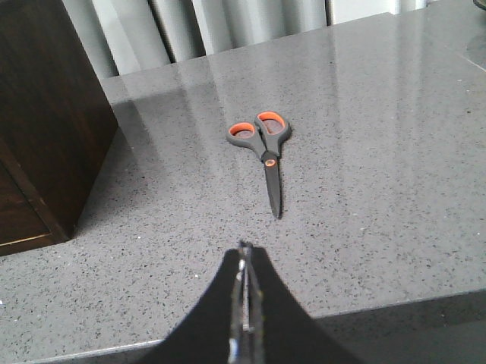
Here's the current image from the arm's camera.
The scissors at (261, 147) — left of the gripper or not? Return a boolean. false
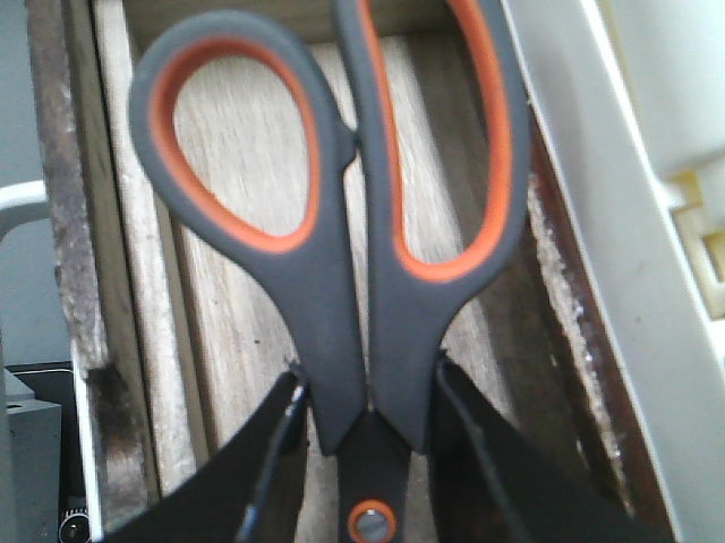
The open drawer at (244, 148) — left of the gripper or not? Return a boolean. true
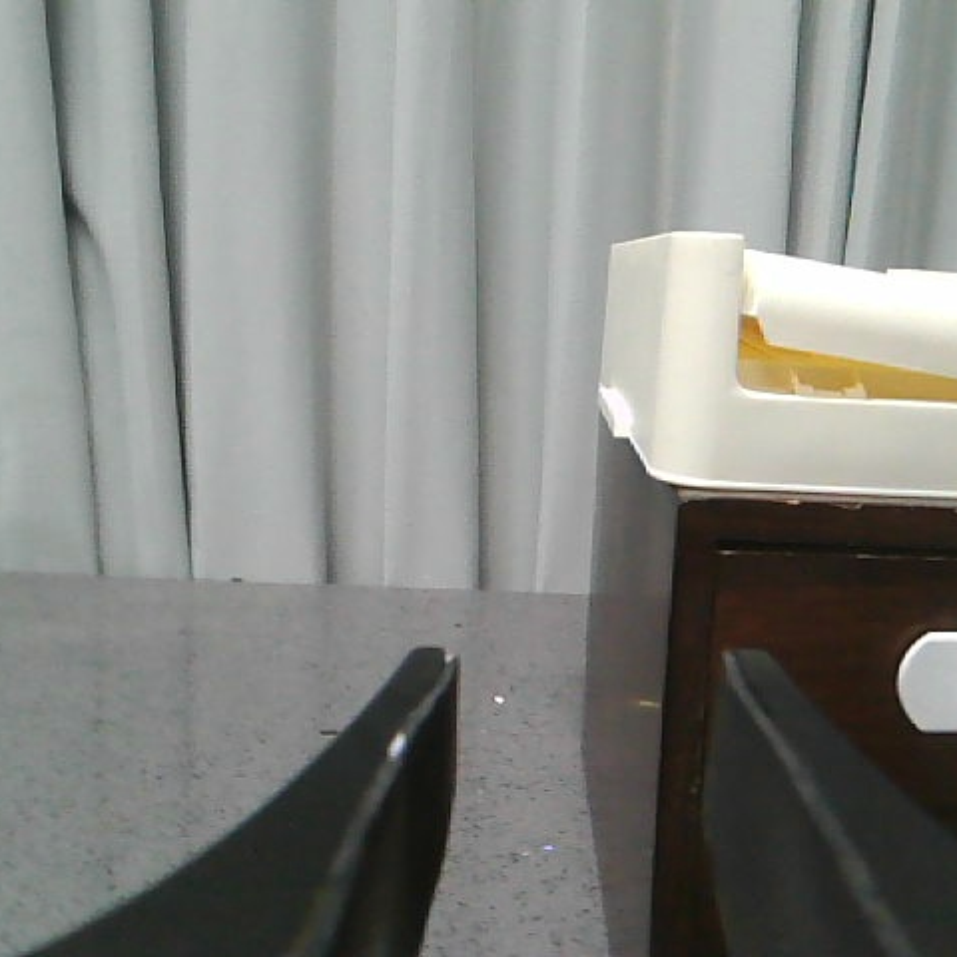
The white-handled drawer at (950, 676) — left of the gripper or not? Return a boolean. false
